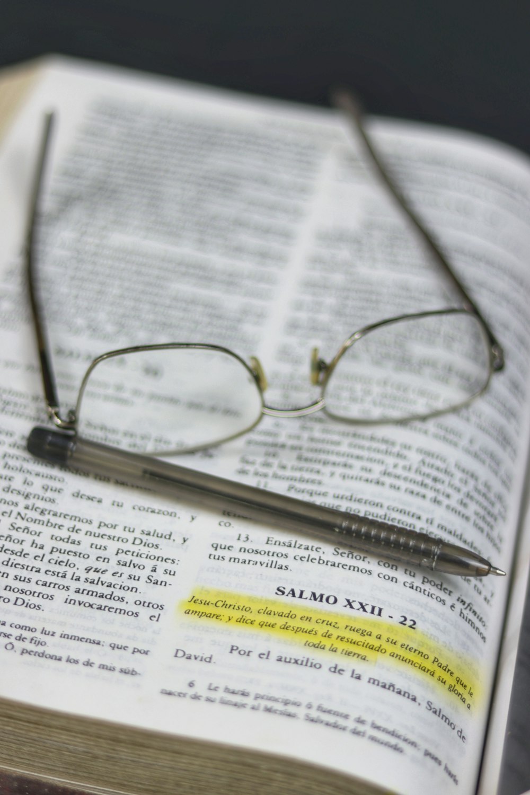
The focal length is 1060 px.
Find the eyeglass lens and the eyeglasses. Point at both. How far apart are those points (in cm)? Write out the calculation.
Eyeglass lens: pixel (410, 369), depth ≈ 32.2 cm
Eyeglasses: pixel (237, 385), depth ≈ 31.4 cm
Gap across the image ≈ 5.3 cm
Depth gap = 32.2 − 31.4 = 0.8 cm
Distance = √(gap across the image² + depth gap²) = √(5.3² + 0.8²) = 5.4 cm
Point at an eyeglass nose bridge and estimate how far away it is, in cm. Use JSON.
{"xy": [314, 379], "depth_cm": 31.1}
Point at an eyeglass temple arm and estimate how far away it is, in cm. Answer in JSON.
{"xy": [31, 280], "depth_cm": 33.0}
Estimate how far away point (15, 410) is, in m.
0.307
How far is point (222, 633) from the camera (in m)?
0.273
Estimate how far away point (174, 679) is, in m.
0.266
